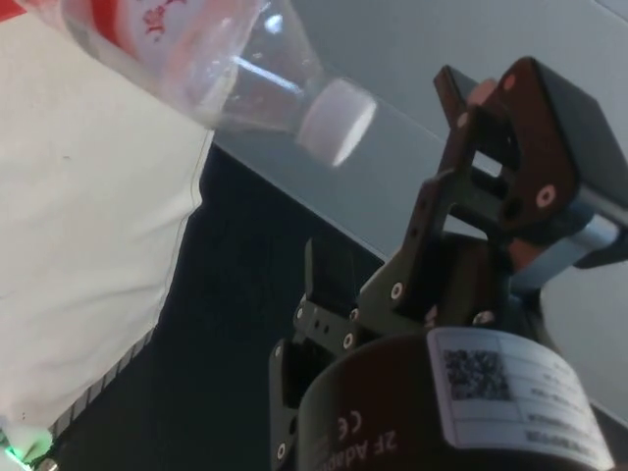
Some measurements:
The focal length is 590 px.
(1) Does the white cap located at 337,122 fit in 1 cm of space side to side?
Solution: nope
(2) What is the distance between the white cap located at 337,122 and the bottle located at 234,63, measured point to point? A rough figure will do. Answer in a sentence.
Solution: My estimate is 4 cm.
